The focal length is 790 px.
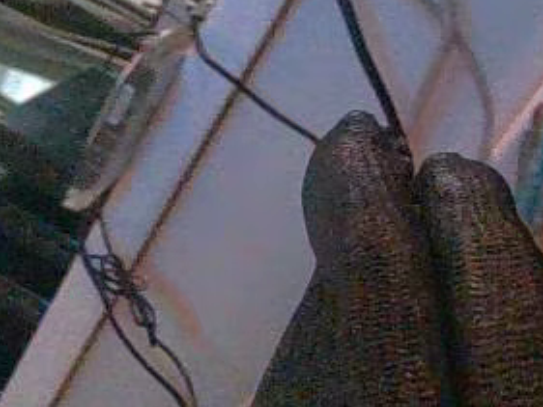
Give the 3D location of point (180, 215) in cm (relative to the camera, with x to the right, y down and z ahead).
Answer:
(-6.0, 0.7, 52.9)

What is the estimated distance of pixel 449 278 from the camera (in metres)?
0.07

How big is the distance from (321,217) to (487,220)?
0.68 inches

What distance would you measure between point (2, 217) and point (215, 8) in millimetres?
280

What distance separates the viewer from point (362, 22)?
431 mm

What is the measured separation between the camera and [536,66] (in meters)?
0.43

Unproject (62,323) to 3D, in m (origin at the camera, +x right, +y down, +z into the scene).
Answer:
(-0.149, 0.085, 0.586)

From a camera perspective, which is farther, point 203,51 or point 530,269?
point 203,51

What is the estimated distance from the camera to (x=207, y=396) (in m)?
0.59

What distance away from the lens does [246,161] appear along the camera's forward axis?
0.49 m

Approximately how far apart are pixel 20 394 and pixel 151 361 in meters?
0.11

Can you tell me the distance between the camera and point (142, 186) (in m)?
0.52

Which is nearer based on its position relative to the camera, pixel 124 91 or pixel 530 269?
pixel 530 269

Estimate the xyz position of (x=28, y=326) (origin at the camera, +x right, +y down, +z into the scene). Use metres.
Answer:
(-0.203, 0.103, 0.687)

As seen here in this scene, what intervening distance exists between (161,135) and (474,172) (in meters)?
0.43

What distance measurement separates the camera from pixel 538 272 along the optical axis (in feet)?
0.23

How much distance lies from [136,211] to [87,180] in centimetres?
5.3

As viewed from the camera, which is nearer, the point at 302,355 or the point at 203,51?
the point at 302,355

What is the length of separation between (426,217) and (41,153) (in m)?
0.55

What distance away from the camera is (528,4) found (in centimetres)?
41.4

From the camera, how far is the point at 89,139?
0.48 m
